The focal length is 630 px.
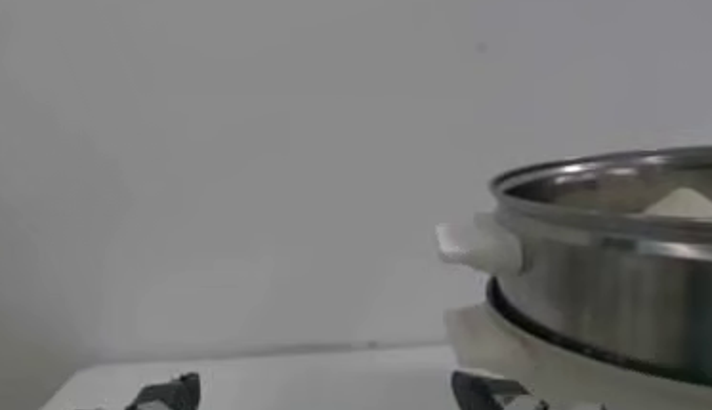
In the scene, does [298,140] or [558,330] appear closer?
[558,330]

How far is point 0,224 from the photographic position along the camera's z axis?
0.700 m

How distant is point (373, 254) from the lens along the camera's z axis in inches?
28.20

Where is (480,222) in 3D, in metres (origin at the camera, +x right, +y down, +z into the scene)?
(0.073, 0.011, 0.389)

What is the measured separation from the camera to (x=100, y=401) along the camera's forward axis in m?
0.620

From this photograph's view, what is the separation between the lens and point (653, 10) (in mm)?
679

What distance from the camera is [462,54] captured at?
26.82 inches

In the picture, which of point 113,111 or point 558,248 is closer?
point 558,248

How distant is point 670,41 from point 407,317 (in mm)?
396

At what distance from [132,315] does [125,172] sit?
17.1 centimetres

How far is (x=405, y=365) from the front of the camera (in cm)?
67.6

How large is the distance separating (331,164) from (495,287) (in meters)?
0.328

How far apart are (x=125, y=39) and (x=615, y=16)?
1.678 feet

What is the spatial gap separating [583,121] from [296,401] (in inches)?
16.42

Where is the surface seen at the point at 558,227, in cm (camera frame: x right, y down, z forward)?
(9.9, 1.2, 32.3)

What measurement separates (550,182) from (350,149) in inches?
10.66

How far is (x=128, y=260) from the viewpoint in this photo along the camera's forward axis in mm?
710

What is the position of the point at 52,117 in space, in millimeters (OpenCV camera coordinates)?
(-341, -99, 681)

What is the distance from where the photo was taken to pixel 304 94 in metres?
0.685

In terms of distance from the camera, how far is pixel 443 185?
2.312 feet

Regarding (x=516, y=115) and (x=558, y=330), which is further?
(x=516, y=115)
